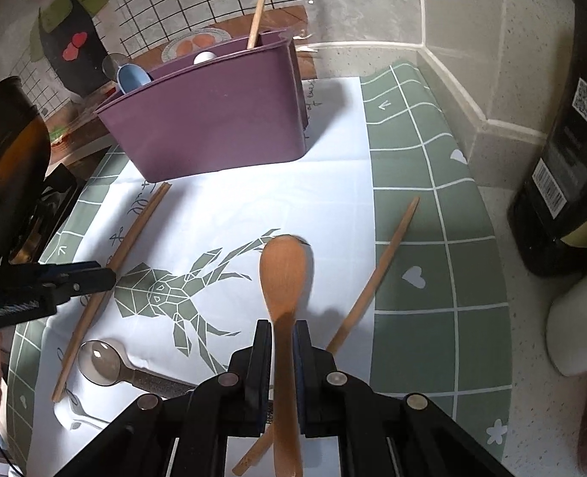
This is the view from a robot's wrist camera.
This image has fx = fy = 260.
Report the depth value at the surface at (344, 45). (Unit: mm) 275
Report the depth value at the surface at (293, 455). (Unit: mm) 85
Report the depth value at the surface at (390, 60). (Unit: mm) 273
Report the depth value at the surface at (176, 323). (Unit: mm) 161
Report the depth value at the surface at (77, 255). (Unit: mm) 220
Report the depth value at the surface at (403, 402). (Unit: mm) 62
